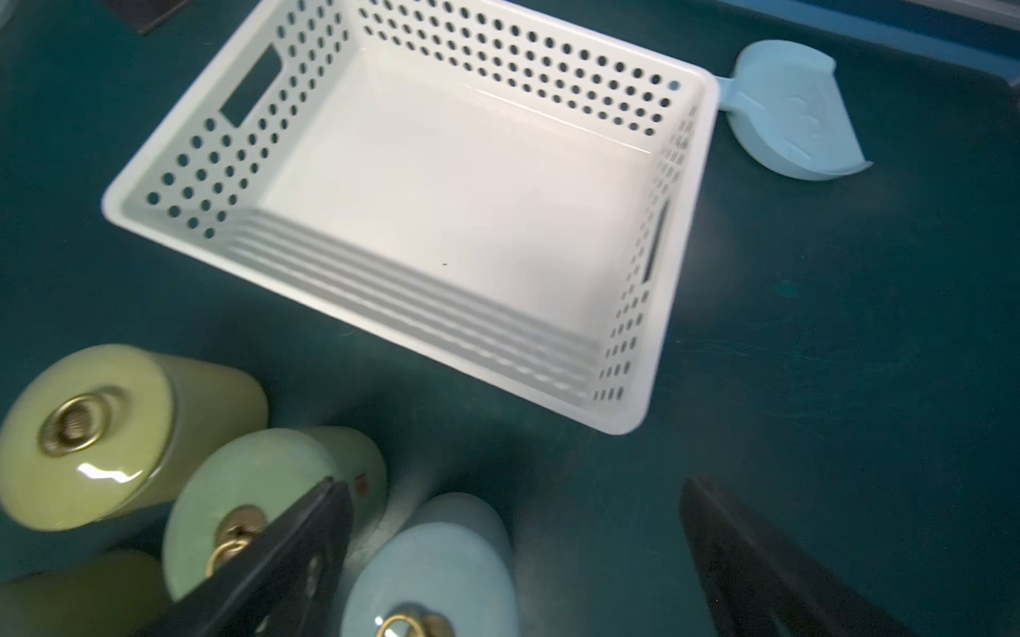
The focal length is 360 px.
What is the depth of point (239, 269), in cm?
20.9
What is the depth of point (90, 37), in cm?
35.1
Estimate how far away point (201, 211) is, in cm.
25.6
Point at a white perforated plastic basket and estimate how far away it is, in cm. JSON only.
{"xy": [451, 178], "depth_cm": 32.8}
